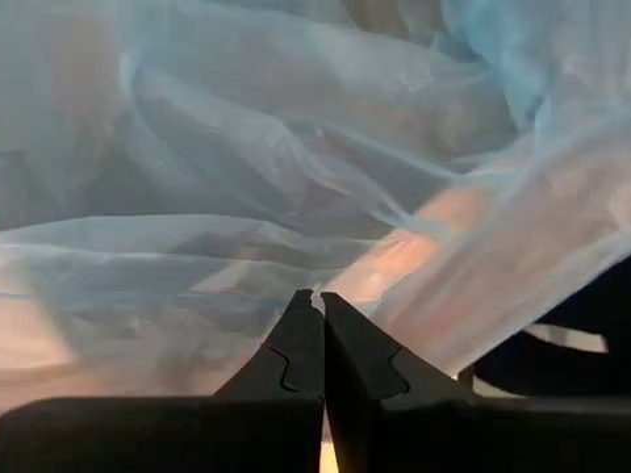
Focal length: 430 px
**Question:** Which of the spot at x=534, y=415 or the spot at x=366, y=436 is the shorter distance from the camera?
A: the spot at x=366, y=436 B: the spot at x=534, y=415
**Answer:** B

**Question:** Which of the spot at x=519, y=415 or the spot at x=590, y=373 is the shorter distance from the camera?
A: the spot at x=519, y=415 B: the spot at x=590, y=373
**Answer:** A

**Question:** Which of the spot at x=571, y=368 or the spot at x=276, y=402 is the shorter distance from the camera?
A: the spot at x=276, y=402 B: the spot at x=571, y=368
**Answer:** A

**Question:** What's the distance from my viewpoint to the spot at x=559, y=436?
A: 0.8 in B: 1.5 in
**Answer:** B

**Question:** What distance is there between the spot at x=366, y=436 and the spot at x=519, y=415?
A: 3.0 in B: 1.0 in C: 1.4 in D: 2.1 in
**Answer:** C

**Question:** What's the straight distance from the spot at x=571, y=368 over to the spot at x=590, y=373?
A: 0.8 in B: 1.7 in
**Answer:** B

